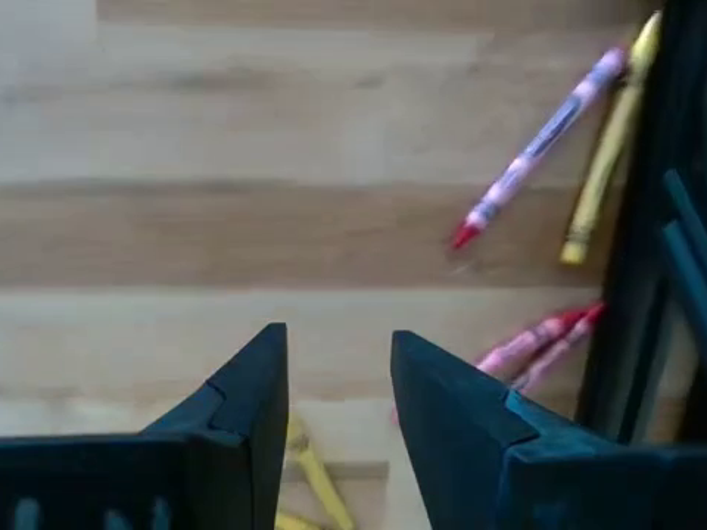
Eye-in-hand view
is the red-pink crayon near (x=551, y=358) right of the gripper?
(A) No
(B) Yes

B

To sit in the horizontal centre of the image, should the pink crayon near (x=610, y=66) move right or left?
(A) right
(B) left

B

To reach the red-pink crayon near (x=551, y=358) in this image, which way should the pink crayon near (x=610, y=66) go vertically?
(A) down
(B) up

A

